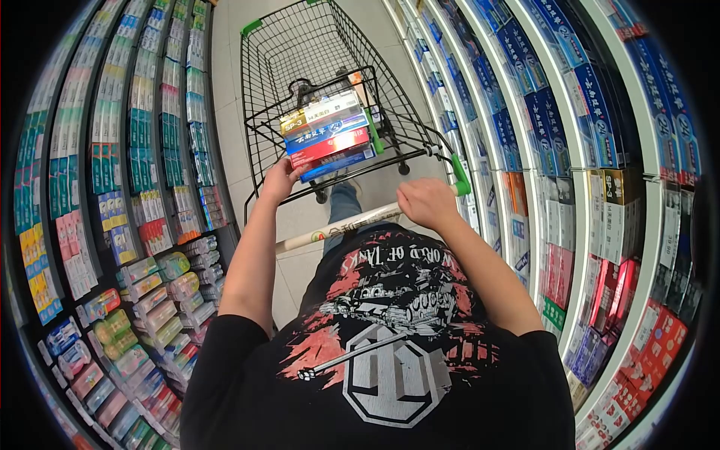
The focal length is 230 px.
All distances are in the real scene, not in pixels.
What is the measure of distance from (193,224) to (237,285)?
1014 mm

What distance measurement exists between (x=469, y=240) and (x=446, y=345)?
0.233 m

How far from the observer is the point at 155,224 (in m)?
0.769

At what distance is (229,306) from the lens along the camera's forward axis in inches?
11.80

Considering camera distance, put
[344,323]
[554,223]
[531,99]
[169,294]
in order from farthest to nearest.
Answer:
[169,294], [554,223], [531,99], [344,323]

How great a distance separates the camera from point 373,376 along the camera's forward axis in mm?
184

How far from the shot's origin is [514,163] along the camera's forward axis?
0.627 metres

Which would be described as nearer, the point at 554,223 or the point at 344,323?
the point at 344,323

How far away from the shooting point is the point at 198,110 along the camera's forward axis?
104.9 centimetres

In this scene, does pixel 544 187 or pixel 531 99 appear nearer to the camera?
pixel 531 99

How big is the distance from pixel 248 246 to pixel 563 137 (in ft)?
2.412

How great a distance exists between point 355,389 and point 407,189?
0.365 metres

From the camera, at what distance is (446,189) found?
425mm

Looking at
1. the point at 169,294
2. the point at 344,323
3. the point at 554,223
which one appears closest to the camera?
the point at 344,323

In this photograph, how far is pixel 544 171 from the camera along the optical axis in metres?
0.478

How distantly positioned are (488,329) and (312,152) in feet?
1.711

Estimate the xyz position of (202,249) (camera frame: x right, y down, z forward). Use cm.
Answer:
(-89.4, 9.4, 110.5)

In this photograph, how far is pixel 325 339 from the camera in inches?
8.30

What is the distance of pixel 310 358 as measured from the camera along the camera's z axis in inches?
7.52

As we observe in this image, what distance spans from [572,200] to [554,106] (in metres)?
0.236

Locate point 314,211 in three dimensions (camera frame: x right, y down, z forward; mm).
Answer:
(-254, -129, 1304)

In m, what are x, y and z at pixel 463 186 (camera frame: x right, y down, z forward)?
(0.219, -0.097, 0.441)
